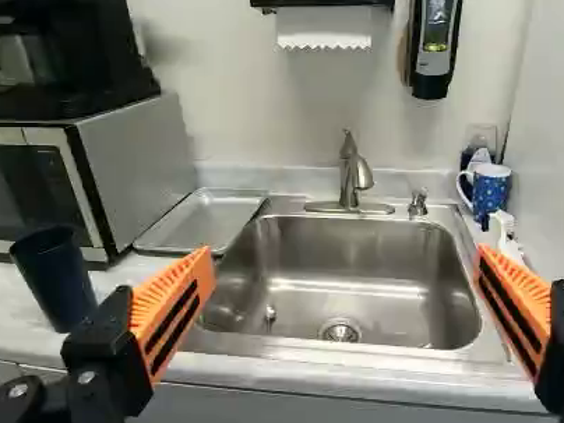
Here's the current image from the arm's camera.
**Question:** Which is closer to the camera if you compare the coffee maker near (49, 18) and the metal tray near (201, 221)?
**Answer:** coffee maker

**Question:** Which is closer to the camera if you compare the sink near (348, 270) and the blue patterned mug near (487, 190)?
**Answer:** blue patterned mug

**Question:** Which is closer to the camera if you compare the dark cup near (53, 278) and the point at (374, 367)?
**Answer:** point at (374, 367)

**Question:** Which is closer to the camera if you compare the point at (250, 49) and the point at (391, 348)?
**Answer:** point at (391, 348)

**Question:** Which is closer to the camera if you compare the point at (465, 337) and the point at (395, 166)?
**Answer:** point at (465, 337)

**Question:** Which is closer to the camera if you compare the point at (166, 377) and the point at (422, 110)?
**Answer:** point at (166, 377)

